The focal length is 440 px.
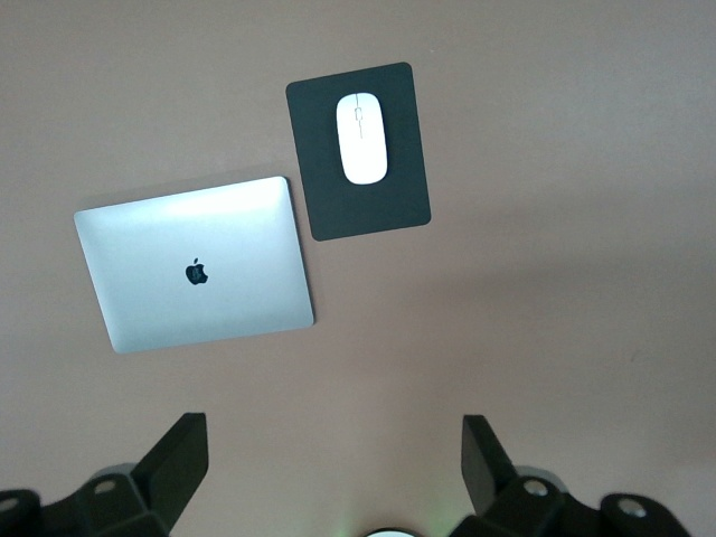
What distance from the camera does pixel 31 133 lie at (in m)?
0.581

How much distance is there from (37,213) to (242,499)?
52.9cm

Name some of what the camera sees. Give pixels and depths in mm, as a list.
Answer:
- white oval mouse (363,138): 550 mm
- closed silver laptop (195,263): 605 mm

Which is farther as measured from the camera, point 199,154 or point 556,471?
point 556,471

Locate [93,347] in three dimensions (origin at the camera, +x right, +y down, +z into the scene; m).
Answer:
(-0.402, 0.111, 0.645)

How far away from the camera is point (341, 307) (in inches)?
24.40

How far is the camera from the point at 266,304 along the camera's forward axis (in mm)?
615

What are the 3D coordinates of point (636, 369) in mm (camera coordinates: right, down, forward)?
(400, 141, 627)

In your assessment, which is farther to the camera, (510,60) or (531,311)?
(531,311)

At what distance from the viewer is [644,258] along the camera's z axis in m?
0.592

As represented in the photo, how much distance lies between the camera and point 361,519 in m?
0.696

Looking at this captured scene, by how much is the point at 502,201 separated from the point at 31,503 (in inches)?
22.48

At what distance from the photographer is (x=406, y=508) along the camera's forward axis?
0.688 metres

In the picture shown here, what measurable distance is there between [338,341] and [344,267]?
110mm

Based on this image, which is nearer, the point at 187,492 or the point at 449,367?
the point at 187,492

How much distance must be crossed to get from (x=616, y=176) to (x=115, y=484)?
0.638 metres

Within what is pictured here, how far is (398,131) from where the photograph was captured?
0.565 metres

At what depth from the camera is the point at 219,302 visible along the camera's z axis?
616 millimetres
